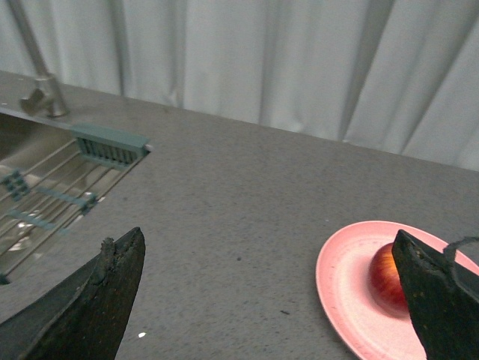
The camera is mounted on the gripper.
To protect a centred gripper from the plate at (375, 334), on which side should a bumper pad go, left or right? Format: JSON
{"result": "right"}
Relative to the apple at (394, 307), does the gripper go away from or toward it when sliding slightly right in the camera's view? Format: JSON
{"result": "toward"}
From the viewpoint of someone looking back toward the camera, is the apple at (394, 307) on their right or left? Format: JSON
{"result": "left"}
